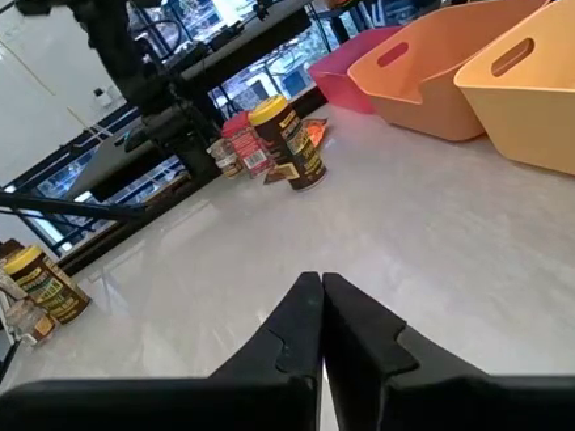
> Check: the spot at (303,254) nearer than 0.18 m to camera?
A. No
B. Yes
A. No
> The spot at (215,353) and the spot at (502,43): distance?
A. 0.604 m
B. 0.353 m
B. 0.353 m
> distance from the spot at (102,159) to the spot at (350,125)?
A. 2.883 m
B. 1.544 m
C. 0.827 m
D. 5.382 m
C. 0.827 m
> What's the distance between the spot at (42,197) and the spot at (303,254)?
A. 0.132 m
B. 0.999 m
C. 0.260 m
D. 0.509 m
D. 0.509 m
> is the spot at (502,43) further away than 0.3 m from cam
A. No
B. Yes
B. Yes
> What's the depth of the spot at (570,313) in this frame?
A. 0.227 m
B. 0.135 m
A. 0.227 m
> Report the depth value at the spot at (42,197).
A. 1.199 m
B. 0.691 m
B. 0.691 m
